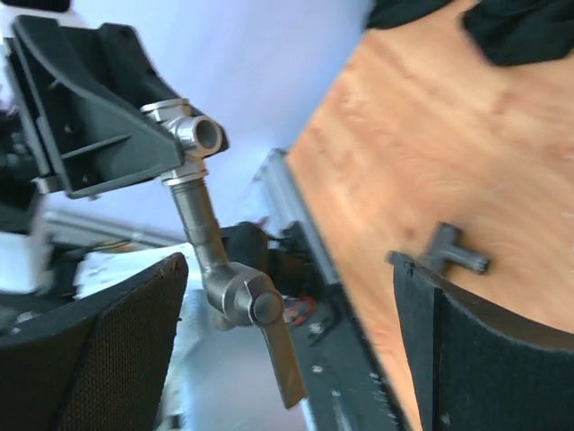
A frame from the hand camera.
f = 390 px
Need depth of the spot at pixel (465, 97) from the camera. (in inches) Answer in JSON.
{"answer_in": 16.3}

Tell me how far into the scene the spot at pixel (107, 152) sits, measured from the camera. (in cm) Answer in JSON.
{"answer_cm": 21.7}

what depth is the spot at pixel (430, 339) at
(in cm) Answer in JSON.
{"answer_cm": 10.4}

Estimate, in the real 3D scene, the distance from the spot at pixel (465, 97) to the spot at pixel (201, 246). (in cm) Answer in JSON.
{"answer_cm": 34.7}

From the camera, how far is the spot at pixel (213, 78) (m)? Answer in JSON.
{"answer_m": 0.670}

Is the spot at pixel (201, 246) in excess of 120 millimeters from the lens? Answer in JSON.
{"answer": true}

